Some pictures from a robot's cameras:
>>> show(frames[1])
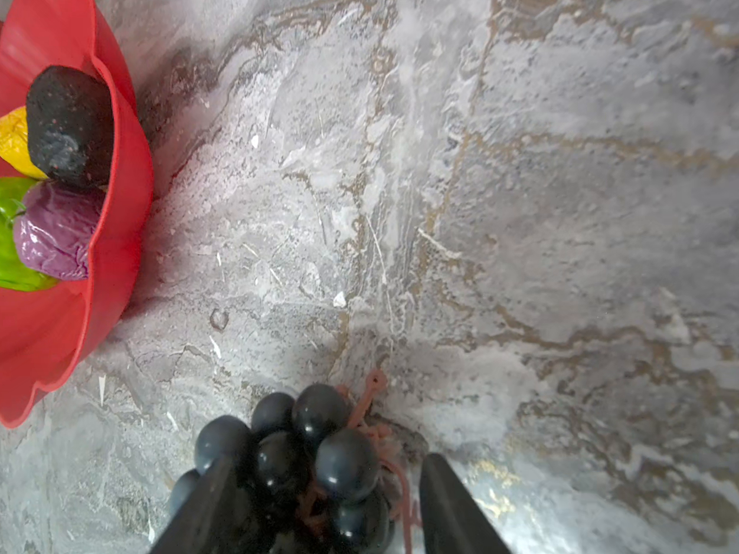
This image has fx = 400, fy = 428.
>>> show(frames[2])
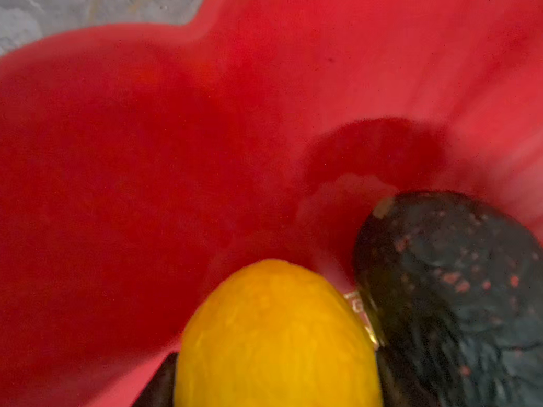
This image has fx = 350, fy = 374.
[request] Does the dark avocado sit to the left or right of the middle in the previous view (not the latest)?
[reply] left
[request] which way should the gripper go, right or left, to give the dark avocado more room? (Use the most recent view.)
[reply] left
